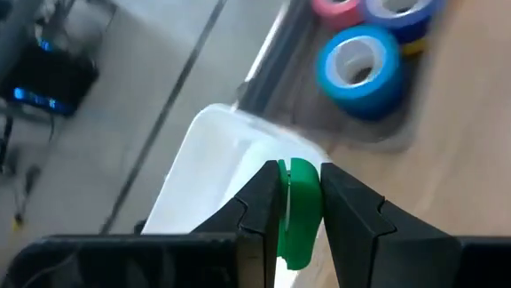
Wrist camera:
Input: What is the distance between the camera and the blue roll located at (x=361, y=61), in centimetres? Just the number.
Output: 22.7
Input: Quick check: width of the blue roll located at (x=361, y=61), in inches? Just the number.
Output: 2.4
